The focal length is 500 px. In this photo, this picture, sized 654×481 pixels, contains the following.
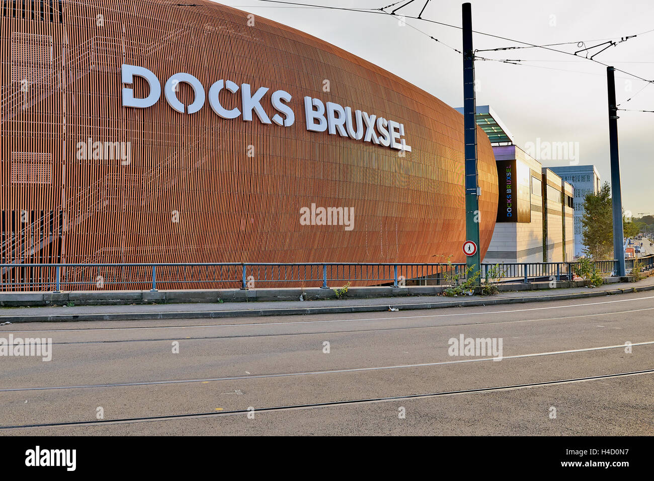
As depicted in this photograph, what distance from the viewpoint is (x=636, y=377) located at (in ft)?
22.2

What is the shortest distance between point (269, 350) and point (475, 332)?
4.62 meters

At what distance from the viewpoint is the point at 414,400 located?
5711mm

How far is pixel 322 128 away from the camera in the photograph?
82.3ft

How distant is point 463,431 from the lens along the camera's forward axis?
4.69 meters

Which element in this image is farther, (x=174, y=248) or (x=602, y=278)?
(x=602, y=278)

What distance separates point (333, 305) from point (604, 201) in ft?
190

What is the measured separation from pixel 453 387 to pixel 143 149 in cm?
1755

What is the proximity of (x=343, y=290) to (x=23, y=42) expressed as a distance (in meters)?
15.2

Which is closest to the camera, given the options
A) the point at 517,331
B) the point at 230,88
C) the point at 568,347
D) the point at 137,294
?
the point at 568,347

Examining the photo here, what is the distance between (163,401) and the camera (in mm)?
5664

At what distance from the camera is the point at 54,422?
196 inches

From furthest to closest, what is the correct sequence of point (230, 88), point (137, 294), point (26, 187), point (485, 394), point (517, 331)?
point (230, 88) → point (26, 187) → point (137, 294) → point (517, 331) → point (485, 394)

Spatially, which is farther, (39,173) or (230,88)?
(230,88)

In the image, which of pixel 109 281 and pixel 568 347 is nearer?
pixel 568 347

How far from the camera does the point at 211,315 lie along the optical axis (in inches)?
520

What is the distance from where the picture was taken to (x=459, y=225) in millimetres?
38875

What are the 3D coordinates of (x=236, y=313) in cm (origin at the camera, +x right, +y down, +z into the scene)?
(-246, 198, 1345)

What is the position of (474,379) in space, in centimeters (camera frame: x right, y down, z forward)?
(198, 186, 666)

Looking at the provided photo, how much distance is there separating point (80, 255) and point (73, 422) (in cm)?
1556

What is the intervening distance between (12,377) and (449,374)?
597cm

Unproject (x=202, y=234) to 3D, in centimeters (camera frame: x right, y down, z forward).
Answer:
(-529, -25, 2120)

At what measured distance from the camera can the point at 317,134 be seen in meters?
25.1
